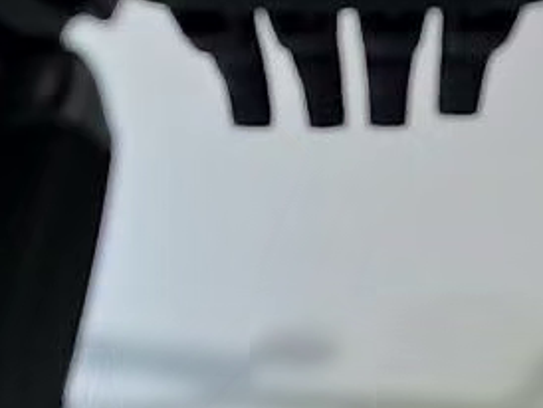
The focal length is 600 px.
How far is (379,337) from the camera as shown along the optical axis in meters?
0.526

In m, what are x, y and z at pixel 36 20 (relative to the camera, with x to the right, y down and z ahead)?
(-0.023, -0.018, 0.062)

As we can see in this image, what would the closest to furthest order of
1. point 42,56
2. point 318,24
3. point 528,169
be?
point 42,56 → point 318,24 → point 528,169

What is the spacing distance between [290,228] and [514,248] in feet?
0.647

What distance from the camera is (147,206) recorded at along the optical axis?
1.835ft

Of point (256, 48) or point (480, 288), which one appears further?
point (480, 288)

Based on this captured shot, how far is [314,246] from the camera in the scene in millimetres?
533

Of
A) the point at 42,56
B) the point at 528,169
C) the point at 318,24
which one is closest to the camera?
the point at 42,56

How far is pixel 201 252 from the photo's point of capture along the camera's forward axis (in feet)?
1.812

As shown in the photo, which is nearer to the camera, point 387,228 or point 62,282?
point 62,282

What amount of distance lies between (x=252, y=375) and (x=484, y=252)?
229mm

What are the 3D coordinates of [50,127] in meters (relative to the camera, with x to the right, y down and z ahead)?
(-0.022, -0.008, 0.065)

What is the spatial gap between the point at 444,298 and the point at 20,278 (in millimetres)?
485

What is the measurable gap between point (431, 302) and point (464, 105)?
406 mm

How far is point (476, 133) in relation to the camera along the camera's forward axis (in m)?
0.500

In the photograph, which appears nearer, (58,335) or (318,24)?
(58,335)

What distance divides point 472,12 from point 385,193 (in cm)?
43.3

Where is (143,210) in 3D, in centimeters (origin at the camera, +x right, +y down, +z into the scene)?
(-11.0, 0.4, 56.0)

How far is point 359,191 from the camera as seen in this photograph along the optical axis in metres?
0.523

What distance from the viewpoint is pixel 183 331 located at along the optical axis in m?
0.558

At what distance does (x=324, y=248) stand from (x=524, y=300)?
0.180 metres

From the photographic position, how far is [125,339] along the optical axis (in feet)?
1.863

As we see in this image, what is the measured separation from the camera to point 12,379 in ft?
0.234
